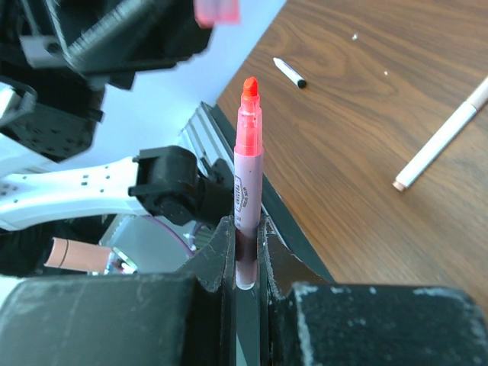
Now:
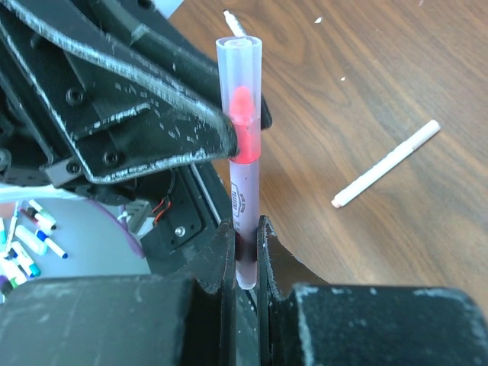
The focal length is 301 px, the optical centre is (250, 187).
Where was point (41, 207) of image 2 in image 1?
[126, 257]
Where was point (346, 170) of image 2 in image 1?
[403, 151]
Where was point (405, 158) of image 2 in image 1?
[469, 120]
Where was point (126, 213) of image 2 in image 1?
[194, 246]
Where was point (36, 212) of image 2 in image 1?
[122, 262]
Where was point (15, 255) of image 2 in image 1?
hidden
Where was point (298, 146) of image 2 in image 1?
[350, 144]
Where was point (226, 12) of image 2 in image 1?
[274, 58]
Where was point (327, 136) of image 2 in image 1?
[378, 126]
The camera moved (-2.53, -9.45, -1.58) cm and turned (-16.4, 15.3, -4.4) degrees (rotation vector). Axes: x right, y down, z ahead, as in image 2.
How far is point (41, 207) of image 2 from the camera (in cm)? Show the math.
In image 1: (126, 257)
Lens distortion: small
Without the rotation = (126, 257) rotated by (16.4, -15.3, 4.4) degrees = (19, 159)
Shift in y = 159 - 207 = -48 px
Pixels from centre = 159 - 187 = -28 px
Depth = (focal length · move down - pixels from centre · move ahead) / shift = (301 · (-9.45) - (-28) · (-1.58)) / (-48) = (-2844.45 - 44.24) / (-48) = -2888.69 / (-48) = 60.2 cm
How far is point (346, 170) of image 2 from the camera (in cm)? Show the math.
In image 1: (403, 151)
Lens distortion: small
Without the rotation = (403, 151) rotated by (16.4, -15.3, 4.4) degrees = (324, 75)
Shift in y = 75 - 170 = -95 px
Pixels from centre = 75 - 187 = -112 px
Depth = (focal length · move down - pixels from centre · move ahead) / shift = (301 · (-9.45) - (-112) · (-1.58)) / (-95) = (-2844.45 - 176.96) / (-95) = -3021.41 / (-95) = 31.8 cm
